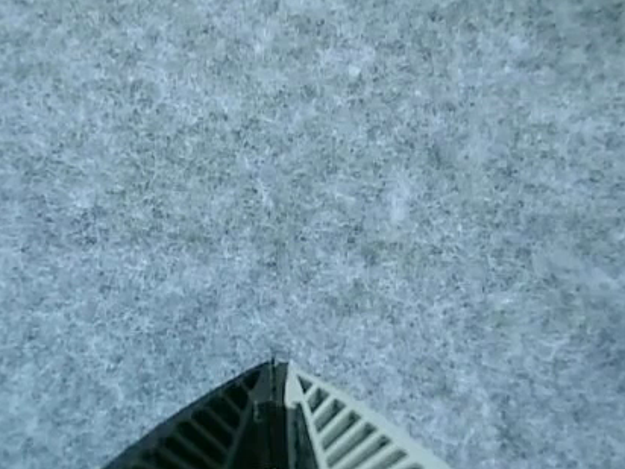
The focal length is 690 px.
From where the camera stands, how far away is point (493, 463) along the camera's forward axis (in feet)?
0.405

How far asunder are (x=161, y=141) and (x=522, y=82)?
6.6cm

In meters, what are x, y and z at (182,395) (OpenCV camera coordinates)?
(-0.023, 0.029, 0.122)

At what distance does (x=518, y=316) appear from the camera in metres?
0.125

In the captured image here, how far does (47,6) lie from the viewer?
0.125 meters

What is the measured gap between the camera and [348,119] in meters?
0.127

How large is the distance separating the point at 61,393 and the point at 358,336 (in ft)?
0.177

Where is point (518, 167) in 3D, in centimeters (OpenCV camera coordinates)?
(3.7, -1.2, 12.7)

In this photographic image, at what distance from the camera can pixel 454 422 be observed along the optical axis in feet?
0.405

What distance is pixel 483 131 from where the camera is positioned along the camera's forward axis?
127mm

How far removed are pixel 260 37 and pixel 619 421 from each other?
96mm

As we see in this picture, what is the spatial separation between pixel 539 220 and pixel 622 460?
0.151 ft

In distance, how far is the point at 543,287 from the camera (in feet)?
0.413

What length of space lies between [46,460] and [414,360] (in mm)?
68

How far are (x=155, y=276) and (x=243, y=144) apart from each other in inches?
1.13

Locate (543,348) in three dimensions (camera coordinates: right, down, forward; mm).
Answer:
(42, 21, 125)

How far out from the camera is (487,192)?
0.126 metres

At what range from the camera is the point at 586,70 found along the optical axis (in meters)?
0.129
